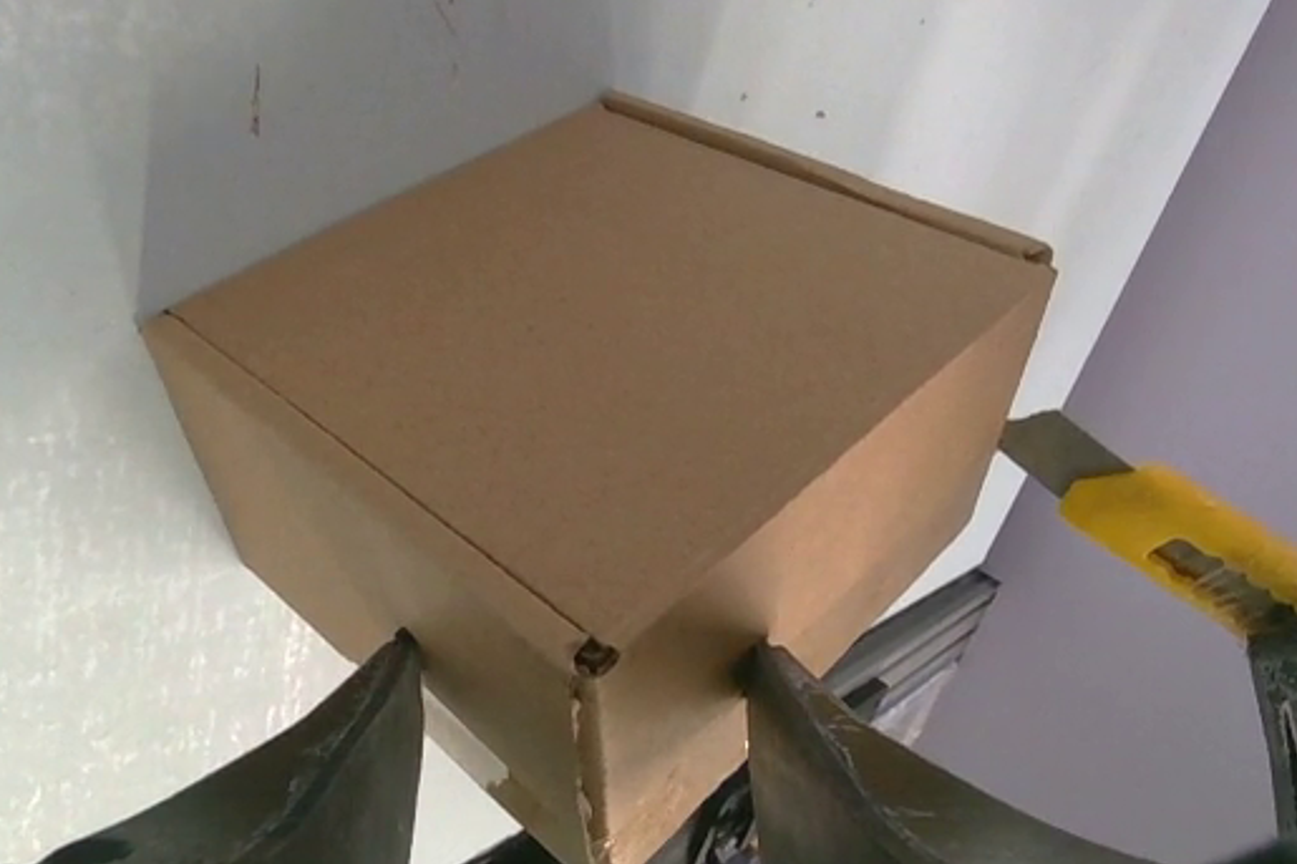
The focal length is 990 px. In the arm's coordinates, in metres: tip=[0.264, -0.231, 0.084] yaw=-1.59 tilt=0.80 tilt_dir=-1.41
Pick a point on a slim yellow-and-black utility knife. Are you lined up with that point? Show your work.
Slim yellow-and-black utility knife: at (1149, 515)
Going straight down, the gripper lands at: (583, 641)
Offset right in the picture: about 0.091 m
Offset up in the picture: about -0.003 m
Picture right, in the arm's axes = (cos(yaw), sin(yaw)) = (cos(-1.59), sin(-1.59)) = (-0.019, -1.000)
Picture up, in the arm's axes = (-sin(yaw), cos(yaw)) = (1.000, -0.019)
Move = offset right * picture right + offset up * picture up = 0.091 * (-0.019, -1.000) + (-0.003) * (1.000, -0.019) = (-0.005, -0.091) m
Goal = tip + move = (0.264, -0.231) + (-0.005, -0.091) = (0.259, -0.322) m
Length of the move = sqrt((-0.005)^2 + (-0.091)^2) = 0.091 m
Lined up (within 0.02 m)? 0.091 >= 0.02, so no
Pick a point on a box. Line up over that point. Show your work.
Box: at (633, 401)
Going straight down, the gripper lands at: (583, 641)
Offset right in the picture: about 0.014 m
Offset up in the picture: about 0.034 m
Picture right, in the arm's axes = (cos(yaw), sin(yaw)) = (cos(-1.59), sin(-1.59)) = (-0.019, -1.000)
Picture up, in the arm's axes = (-sin(yaw), cos(yaw)) = (1.000, -0.019)
Move = offset right * picture right + offset up * picture up = 0.014 * (-0.019, -1.000) + 0.034 * (1.000, -0.019) = (0.034, -0.015) m
Goal = tip + move = (0.264, -0.231) + (0.034, -0.015) = (0.298, -0.246) m
Length of the move = sqrt(0.034^2 + (-0.015)^2) = 0.037 m
Lined up before moving (within 0.02 m)? 0.037 >= 0.02, so no
